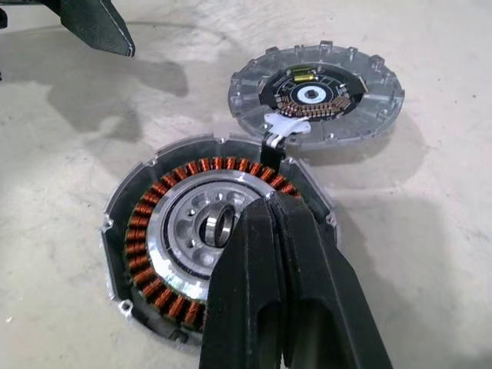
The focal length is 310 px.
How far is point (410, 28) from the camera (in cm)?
26.4
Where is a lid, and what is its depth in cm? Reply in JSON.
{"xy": [342, 90], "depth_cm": 17.1}
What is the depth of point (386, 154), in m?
0.183
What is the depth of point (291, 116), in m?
0.162
